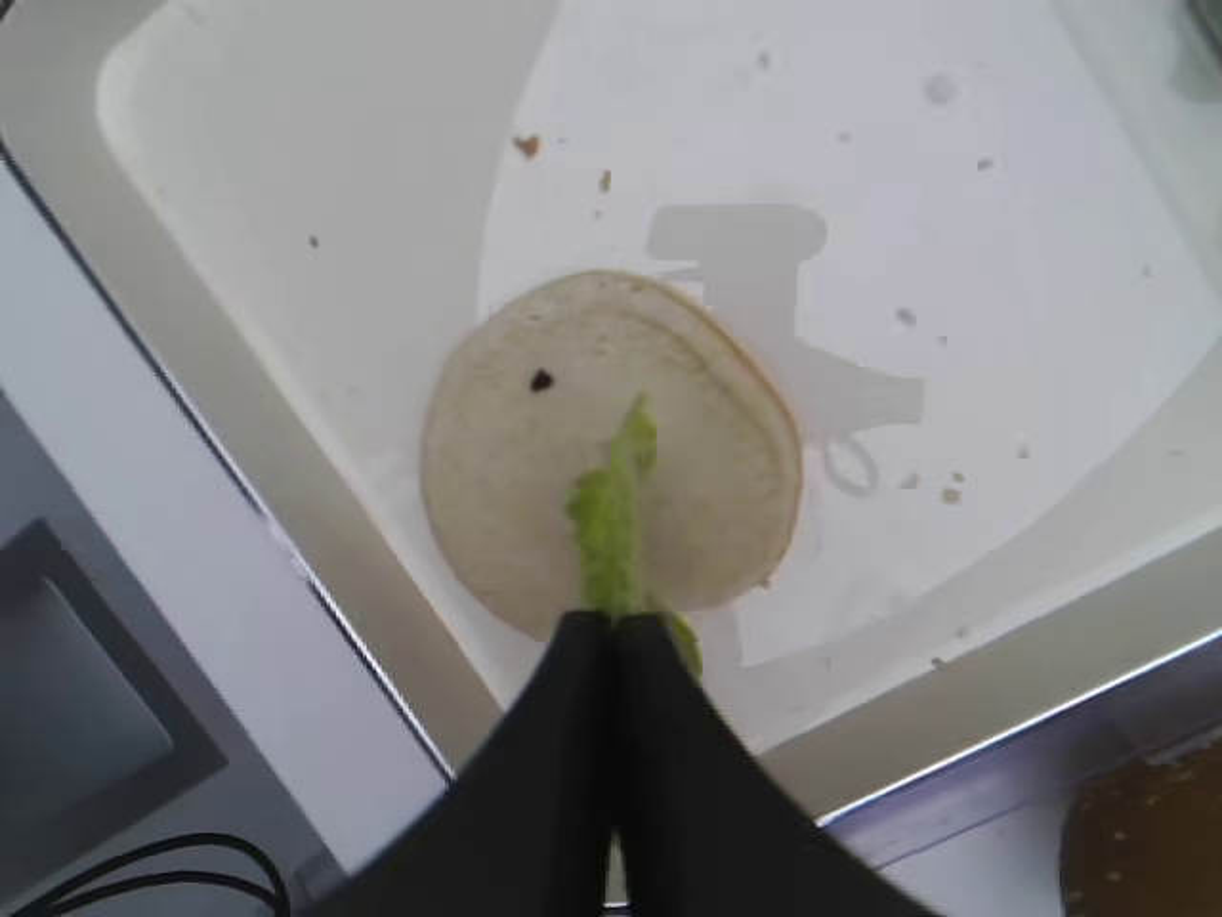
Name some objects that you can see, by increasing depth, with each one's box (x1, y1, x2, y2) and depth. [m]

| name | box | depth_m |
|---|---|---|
| brown object | [1060, 743, 1222, 917] | 0.187 |
| white plastic tray | [0, 0, 1222, 810] | 0.213 |
| round flour tortilla | [422, 271, 802, 640] | 0.216 |
| gray metal device | [0, 394, 328, 917] | 0.427 |

